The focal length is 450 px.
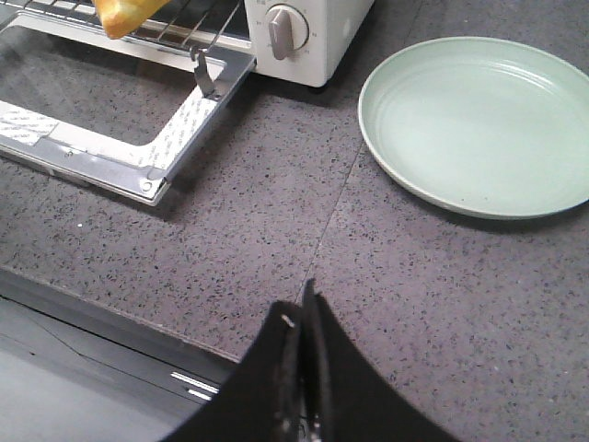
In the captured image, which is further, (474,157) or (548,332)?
(474,157)

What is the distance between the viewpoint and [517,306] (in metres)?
0.292

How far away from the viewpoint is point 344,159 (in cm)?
37.3

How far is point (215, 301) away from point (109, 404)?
3.002ft

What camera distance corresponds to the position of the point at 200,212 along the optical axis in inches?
13.71

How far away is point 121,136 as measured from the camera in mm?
399

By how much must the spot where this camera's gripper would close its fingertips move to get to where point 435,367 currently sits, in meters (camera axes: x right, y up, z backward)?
(0.083, -0.062, -0.156)

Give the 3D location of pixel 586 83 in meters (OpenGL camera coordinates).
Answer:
(0.240, 0.103, -0.372)

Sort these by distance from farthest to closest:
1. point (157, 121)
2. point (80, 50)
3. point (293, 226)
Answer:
point (80, 50) → point (157, 121) → point (293, 226)

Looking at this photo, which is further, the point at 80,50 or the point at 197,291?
the point at 80,50

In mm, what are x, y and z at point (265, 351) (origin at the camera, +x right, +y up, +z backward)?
(-5, -27, -87)

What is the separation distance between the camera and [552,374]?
267 mm

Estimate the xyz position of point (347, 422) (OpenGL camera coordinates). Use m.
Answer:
(0.008, -0.030, -0.065)

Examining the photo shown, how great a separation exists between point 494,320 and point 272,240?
155mm

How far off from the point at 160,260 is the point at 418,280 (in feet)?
0.591

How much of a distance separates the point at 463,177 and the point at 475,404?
0.166 meters

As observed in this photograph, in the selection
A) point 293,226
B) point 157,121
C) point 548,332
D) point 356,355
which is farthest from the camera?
point 157,121

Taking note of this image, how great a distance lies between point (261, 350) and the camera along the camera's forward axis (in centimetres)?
8.7

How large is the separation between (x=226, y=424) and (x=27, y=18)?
0.500 m

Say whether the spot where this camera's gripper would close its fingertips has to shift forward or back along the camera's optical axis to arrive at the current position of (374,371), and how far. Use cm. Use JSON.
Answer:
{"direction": "back", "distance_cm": 3.6}

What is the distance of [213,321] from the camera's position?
0.296 m

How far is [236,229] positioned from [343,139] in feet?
0.407

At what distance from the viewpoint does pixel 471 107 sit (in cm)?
39.4

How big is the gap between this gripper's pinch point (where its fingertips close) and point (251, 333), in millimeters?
182

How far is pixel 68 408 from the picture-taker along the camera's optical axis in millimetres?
1052

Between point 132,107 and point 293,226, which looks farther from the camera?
point 132,107

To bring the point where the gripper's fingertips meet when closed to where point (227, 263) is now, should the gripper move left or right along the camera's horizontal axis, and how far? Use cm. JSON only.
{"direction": "left", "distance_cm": 4.8}
